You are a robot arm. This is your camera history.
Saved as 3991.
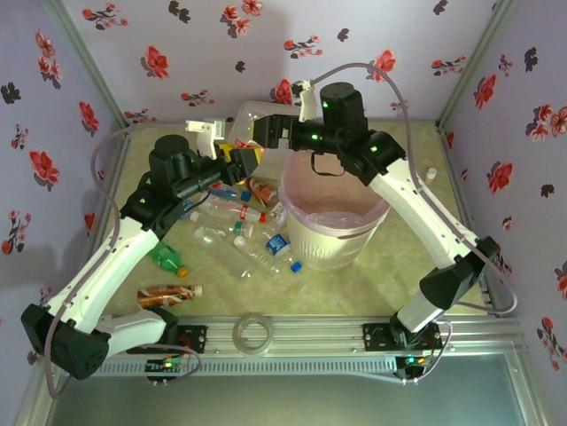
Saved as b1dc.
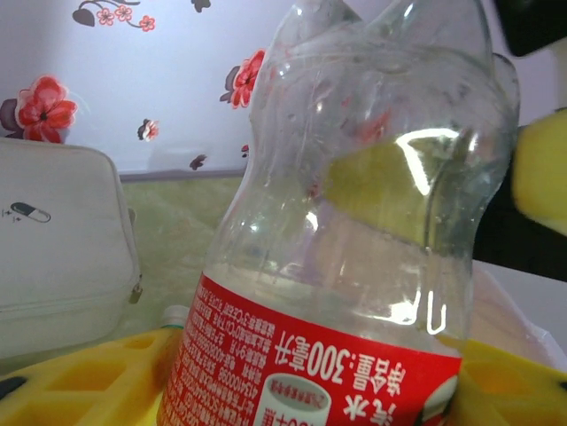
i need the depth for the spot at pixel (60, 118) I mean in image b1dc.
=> approximately 492 millimetres
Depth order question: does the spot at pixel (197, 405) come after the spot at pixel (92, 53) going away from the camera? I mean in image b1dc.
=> no
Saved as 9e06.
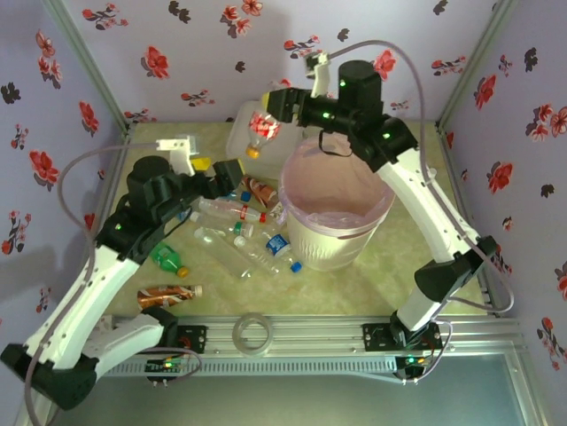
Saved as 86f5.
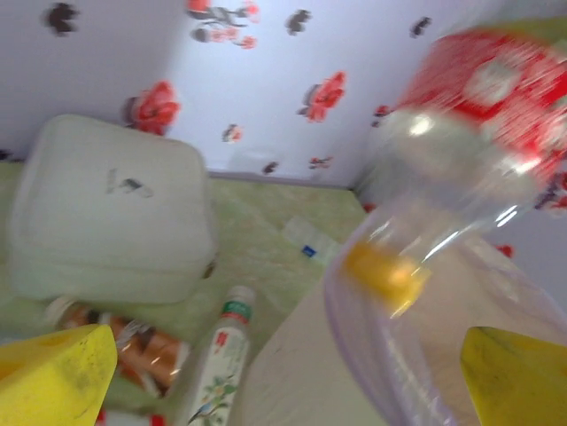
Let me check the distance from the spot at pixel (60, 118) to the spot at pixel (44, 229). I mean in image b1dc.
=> approximately 195 millimetres
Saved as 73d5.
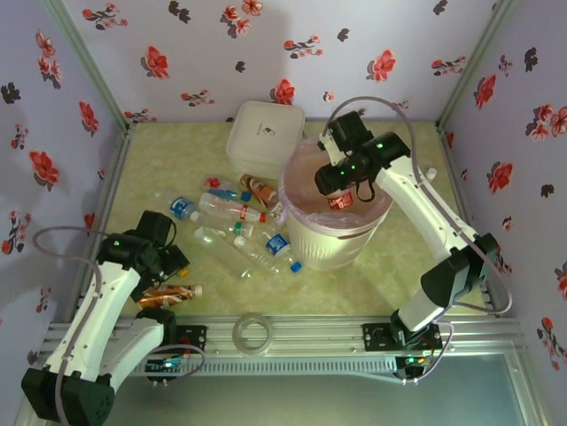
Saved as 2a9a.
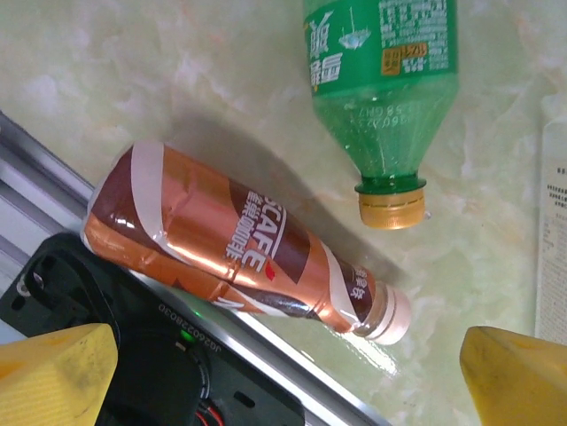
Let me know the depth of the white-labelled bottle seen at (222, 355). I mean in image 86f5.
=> approximately 403 millimetres
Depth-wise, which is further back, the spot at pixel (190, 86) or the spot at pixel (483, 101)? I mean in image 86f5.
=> the spot at pixel (190, 86)
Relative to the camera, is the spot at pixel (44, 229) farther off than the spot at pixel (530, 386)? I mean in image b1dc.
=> yes
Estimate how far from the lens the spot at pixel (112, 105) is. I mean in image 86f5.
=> approximately 535 millimetres
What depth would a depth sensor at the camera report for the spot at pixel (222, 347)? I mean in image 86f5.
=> approximately 409 millimetres
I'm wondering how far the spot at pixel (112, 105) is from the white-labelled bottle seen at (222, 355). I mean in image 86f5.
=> approximately 406 millimetres
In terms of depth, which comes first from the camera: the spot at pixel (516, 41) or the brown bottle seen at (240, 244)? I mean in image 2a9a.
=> the brown bottle seen at (240, 244)
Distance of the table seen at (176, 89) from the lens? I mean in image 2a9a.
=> approximately 184 millimetres
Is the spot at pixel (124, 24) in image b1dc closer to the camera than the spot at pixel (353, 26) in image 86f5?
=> yes
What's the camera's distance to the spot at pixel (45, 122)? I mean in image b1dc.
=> approximately 484 millimetres
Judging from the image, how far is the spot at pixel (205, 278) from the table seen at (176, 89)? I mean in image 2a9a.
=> approximately 103 millimetres
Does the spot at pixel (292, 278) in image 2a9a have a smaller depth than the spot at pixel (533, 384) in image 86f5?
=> no
